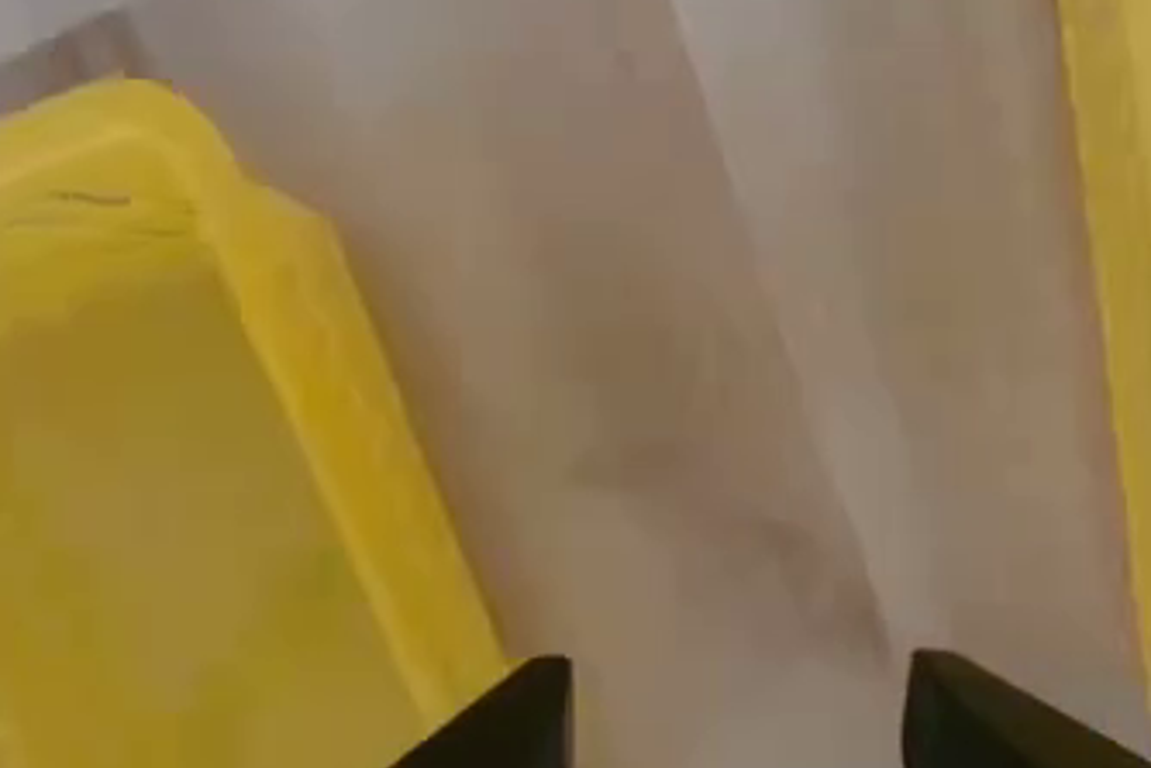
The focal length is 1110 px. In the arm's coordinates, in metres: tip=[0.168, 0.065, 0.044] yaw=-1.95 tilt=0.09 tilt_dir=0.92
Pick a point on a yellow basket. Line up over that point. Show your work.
Yellow basket: at (5, 611)
Where the gripper would land: (741, 512)
Gap right in the picture: about -0.111 m
Gap up in the picture: about -0.017 m
Picture right, in the arm's axes = (cos(yaw), sin(yaw)) = (cos(-1.95), sin(-1.95)) = (-0.370, -0.929)
Picture up, in the arm's axes = (-sin(yaw), cos(yaw)) = (0.929, -0.370)
Move = gap right * picture right + gap up * picture up = -0.111 * (-0.370, -0.929) + (-0.017) * (0.929, -0.370) = (0.025, 0.109) m
Target = tip + move = (0.168, 0.065) + (0.025, 0.109) = (0.193, 0.174) m
Distance to move = sqrt(0.025^2 + 0.109^2) = 0.112 m
Lined up before the move (within 0.02 m)? 0.112 >= 0.02, so no
